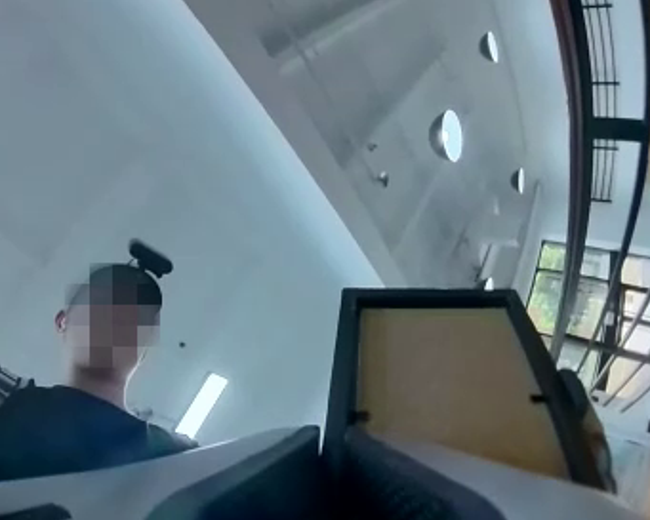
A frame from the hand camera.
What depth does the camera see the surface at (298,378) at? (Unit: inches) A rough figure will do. About 120 inches.
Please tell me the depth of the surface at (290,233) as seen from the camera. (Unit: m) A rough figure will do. About 2.47 meters.
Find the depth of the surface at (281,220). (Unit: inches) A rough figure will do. About 93 inches.
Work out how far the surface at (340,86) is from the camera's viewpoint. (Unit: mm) About 3335 millimeters.
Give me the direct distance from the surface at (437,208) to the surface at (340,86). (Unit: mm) About 2459 millimeters.
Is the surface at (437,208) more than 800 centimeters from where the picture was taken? No.
